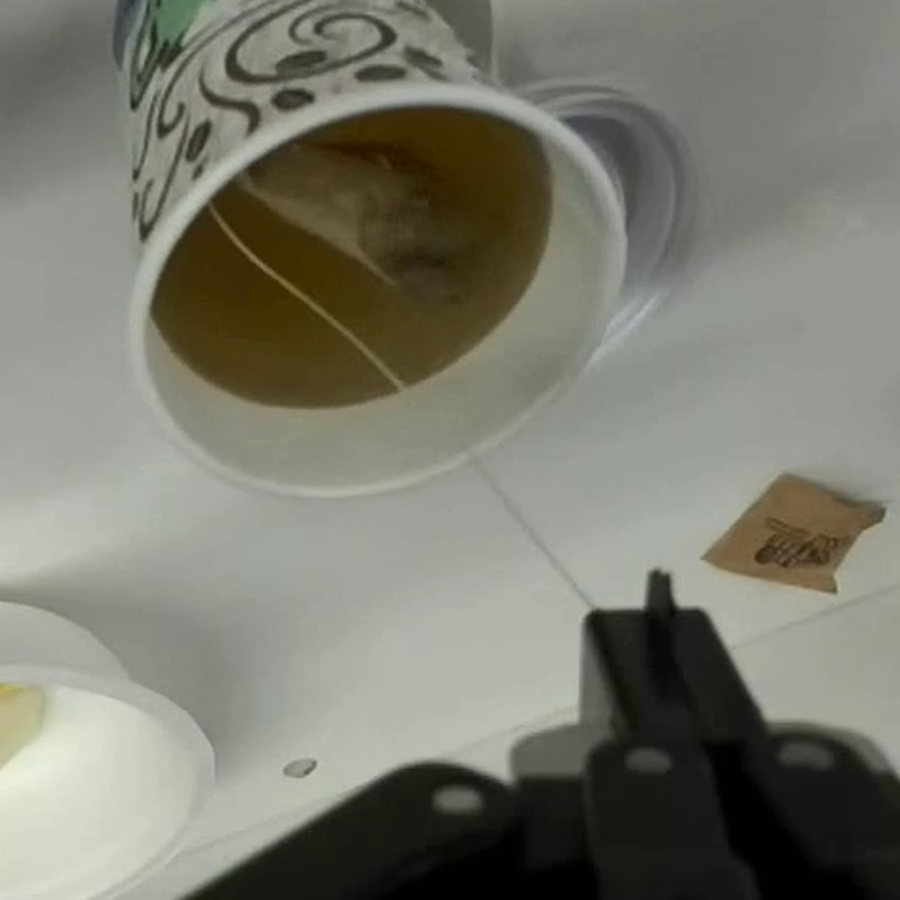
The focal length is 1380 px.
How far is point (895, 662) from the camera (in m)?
0.58
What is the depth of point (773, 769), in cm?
12.6
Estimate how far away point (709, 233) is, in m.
0.41
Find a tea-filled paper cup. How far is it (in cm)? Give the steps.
Location: (376, 211)
Opposite edges: (115, 47), (523, 420)
Span in the image = √((523 − 115)² + (420 − 47)²) = 553 px
True span ≈ 10.7 cm
Depth = focal length × true span / span in the image = 1380 × 10.7 / 553 = 26.7 cm
